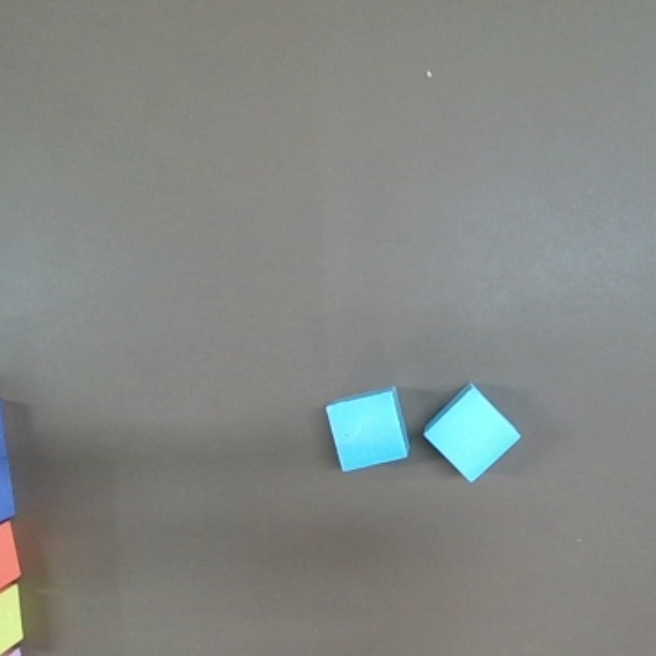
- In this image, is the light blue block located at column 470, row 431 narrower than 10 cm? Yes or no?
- yes
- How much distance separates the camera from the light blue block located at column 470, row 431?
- around 0.607 m
